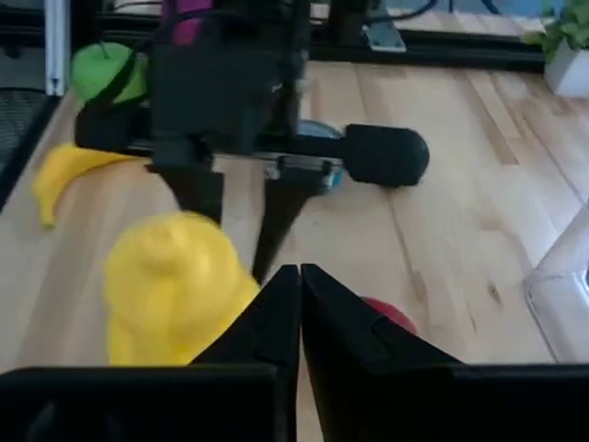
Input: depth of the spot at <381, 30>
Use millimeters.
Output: 594 millimeters.
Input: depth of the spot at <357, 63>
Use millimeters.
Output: 579 millimeters.
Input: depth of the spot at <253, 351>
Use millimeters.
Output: 61 millimeters.
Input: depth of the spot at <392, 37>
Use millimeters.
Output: 584 millimeters.
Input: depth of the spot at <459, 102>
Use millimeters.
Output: 540 millimeters.
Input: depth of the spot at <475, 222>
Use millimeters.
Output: 407 millimeters.
